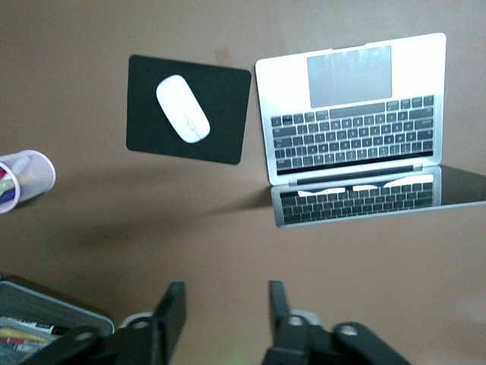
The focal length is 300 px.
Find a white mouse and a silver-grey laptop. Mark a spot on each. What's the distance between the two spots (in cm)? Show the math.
White mouse: pixel (178, 102), depth ≈ 47.7 cm
Silver-grey laptop: pixel (346, 112), depth ≈ 49.0 cm
Offset across the image ≈ 27.9 cm
Depth offset = 49.0 - 47.7 = 1.3 cm
Total distance = √(offset across the image² + depth offset²) = √(27.9² + 1.3²) = 27.9 cm
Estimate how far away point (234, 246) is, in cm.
56.5
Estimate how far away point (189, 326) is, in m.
0.614
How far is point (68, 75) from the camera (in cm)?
49.5
